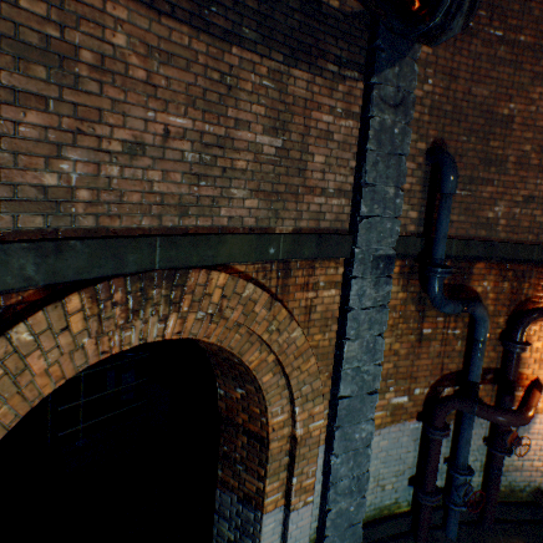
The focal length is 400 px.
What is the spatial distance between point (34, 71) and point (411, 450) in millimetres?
6414

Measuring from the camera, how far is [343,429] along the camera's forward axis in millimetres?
5222

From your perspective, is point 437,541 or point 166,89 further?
point 437,541

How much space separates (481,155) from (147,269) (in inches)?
187

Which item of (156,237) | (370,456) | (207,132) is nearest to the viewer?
(156,237)

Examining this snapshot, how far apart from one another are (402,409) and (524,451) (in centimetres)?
243

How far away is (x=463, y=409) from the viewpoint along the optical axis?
534cm

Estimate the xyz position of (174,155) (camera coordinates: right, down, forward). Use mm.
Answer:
(-790, -976, 3300)

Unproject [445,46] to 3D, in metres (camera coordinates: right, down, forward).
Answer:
(2.27, -2.94, 4.82)

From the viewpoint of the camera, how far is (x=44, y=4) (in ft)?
7.79

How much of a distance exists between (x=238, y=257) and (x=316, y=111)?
1.84 m

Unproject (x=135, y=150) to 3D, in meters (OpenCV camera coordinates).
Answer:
(-1.02, -0.93, 3.04)

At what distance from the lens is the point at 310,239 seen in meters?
4.42

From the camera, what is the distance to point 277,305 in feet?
14.1

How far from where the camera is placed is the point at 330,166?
4.49 m

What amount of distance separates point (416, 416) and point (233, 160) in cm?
467

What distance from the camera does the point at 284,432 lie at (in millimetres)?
4978

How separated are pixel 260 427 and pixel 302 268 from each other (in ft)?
6.52

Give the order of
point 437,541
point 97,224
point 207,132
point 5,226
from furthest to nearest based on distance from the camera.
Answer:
point 437,541 > point 207,132 > point 97,224 > point 5,226

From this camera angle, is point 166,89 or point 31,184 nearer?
point 31,184

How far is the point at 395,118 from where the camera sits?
454 cm

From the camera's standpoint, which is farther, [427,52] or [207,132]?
[427,52]

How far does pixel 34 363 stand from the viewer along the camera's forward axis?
268 centimetres
